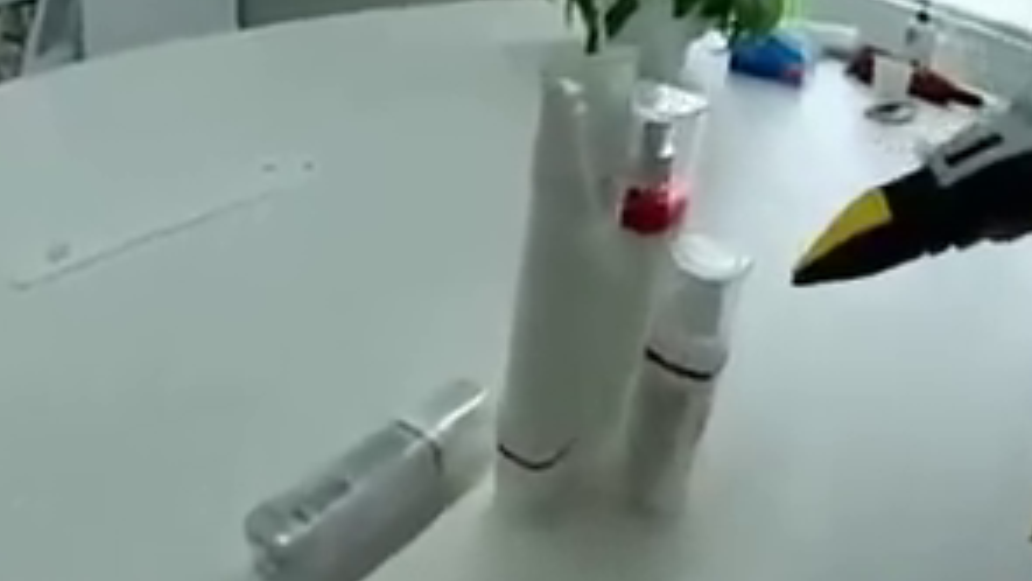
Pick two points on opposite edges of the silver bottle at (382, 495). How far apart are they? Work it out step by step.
True size ~ 4.6 cm
Opposite edges: (350, 445), (411, 539)
Apparent size = sqrt((411 - 350)**2 + (539 - 445)**2) = 112 px
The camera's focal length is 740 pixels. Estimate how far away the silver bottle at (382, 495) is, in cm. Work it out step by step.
Depth = focal length * true size / apparent size = 740 * 4.6 / 112 = 30.4 cm
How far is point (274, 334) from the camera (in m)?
0.409
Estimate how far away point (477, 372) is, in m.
0.391
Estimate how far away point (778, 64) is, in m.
1.110
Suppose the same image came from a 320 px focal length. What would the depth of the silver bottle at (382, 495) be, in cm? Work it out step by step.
Depth = focal length * true size / apparent size = 320 * 4.6 / 112 = 13.1 cm
